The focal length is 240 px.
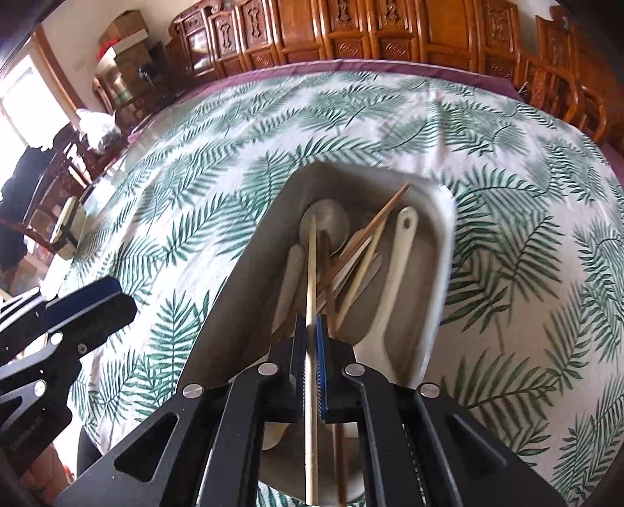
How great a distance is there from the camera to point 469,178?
0.668 feet

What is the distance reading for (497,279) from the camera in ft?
0.499

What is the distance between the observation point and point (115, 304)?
8.7cm

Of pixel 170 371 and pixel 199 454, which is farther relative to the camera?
pixel 170 371

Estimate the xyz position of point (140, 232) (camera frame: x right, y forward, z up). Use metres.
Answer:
(-0.248, 0.284, 0.045)

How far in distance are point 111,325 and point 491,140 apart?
42.2 cm

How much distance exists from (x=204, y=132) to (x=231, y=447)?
1.636ft

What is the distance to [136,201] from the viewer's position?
1.092ft

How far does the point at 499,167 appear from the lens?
202 mm

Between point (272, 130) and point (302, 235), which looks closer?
point (302, 235)

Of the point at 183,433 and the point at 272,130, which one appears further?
the point at 272,130

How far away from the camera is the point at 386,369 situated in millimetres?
126

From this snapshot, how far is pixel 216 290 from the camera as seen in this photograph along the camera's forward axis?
0.205 m

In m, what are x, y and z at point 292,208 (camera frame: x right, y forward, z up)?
(-0.014, 0.183, 0.043)

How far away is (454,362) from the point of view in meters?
0.134

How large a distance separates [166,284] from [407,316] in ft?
0.762

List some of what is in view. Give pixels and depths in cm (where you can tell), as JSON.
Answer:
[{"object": "chopstick", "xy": [311, 273], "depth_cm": 14.4}, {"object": "round spoon bowl", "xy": [328, 222], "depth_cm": 18.7}, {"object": "tray", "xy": [437, 281]}]

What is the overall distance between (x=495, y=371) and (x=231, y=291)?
0.193 m
